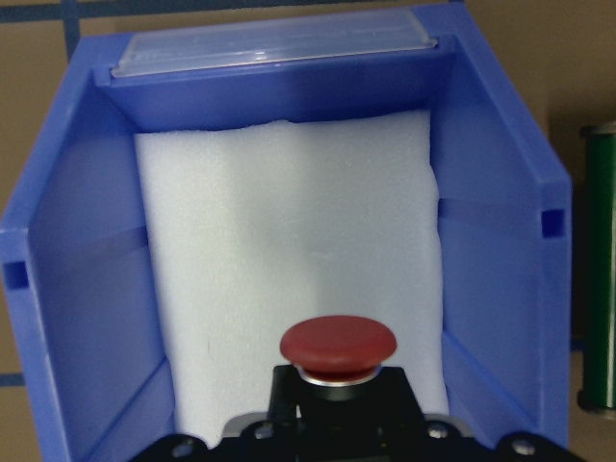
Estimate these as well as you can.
Distance of pixel (523, 274) from the lens? No need to be exact.
180 millimeters
How far does the red cap lie from the point of view of this shot? No need to be exact. It may not be in the frame, in which case answer 'absent'.
146 millimeters
How far back from the lens is pixel (595, 80)? No need to be exact.
272 millimeters
